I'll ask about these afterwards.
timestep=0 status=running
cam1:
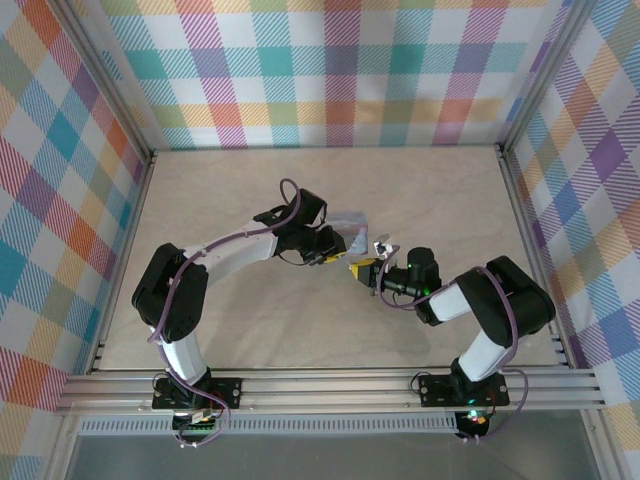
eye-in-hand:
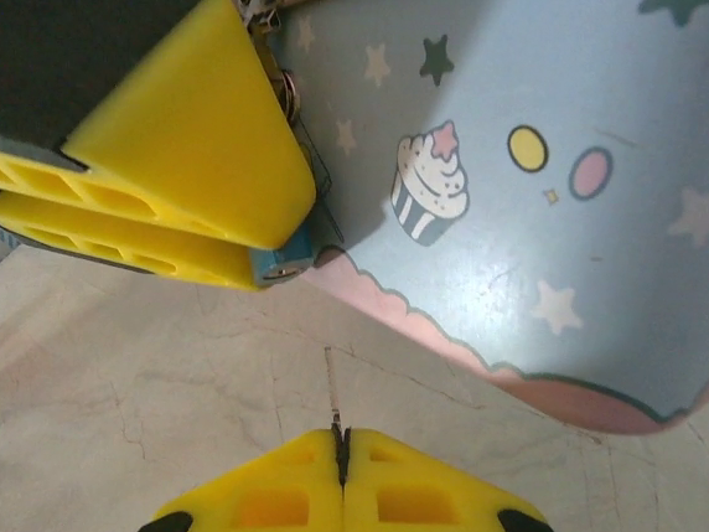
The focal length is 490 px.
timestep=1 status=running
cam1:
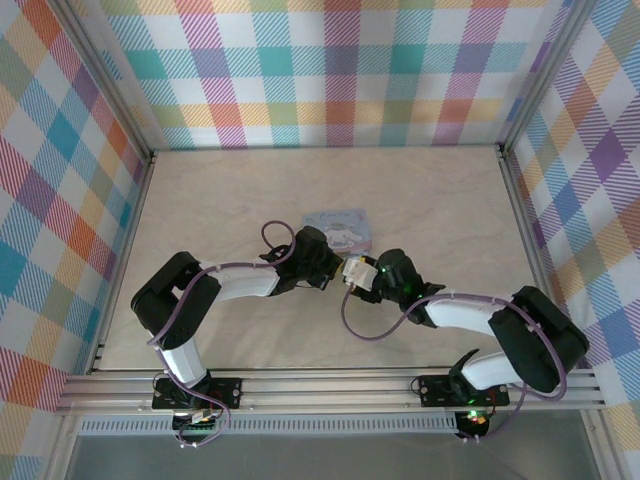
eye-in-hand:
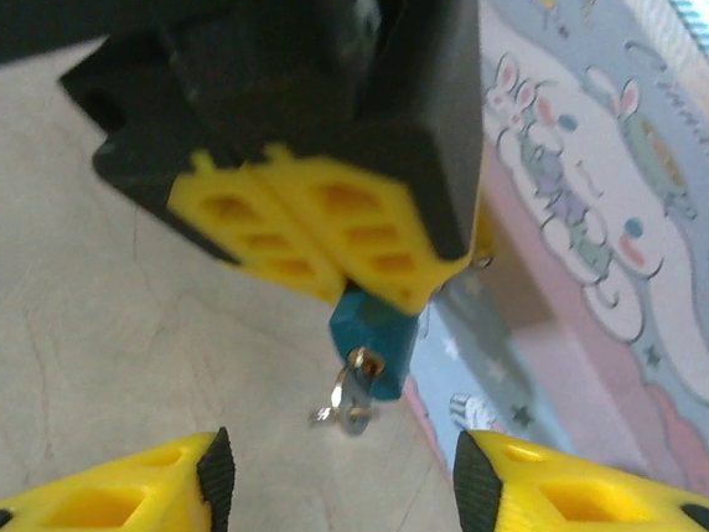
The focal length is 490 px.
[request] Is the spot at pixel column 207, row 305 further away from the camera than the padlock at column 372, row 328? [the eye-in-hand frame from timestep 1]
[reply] yes
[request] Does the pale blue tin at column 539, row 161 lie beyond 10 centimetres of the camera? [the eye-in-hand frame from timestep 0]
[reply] no
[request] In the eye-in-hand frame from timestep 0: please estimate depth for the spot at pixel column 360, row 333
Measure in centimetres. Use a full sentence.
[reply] The distance from the camera to the spot at pixel column 360, row 333 comes out to 20.9 centimetres.
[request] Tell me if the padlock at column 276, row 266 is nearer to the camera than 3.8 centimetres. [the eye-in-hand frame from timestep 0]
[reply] no
